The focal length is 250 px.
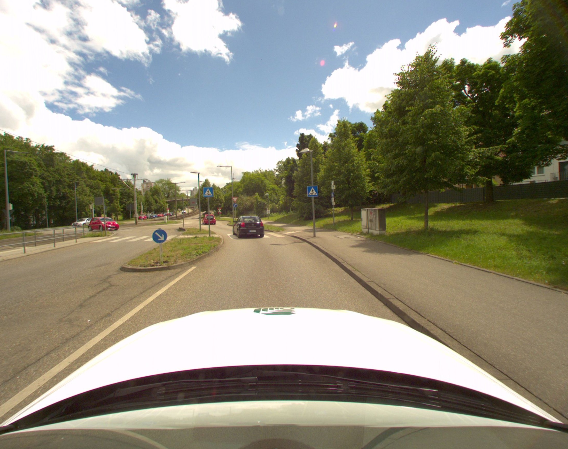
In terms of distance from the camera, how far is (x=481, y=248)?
7.19 metres

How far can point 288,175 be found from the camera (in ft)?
105

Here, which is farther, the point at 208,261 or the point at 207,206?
the point at 207,206

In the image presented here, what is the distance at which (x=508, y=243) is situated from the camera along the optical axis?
723 centimetres

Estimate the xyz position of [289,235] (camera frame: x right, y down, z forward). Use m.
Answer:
(0.32, 0.69, 17.20)

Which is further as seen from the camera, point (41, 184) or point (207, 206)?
point (207, 206)

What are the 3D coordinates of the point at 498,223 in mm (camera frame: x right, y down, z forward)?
(9750, -69, 11977)

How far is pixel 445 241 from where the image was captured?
8.41 meters

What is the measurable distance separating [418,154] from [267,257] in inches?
289

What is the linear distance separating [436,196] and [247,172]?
43.9 metres

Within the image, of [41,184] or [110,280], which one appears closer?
[110,280]

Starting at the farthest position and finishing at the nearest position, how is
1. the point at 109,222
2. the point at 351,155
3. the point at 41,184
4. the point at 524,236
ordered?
1. the point at 41,184
2. the point at 109,222
3. the point at 351,155
4. the point at 524,236

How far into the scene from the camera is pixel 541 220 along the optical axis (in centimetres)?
1153

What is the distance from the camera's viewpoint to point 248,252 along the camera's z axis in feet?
32.1

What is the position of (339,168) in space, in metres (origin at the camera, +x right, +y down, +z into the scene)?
(4.30, -4.29, 19.60)

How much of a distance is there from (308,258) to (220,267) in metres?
2.94

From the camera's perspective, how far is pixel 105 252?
1021cm

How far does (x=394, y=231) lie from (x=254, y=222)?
7798 millimetres

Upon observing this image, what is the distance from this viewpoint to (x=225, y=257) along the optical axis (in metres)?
8.74

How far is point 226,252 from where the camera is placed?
32.6 ft

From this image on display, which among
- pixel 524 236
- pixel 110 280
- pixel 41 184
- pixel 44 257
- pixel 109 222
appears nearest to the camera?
pixel 110 280

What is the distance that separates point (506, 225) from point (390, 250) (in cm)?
639

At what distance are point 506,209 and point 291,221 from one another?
1862 centimetres
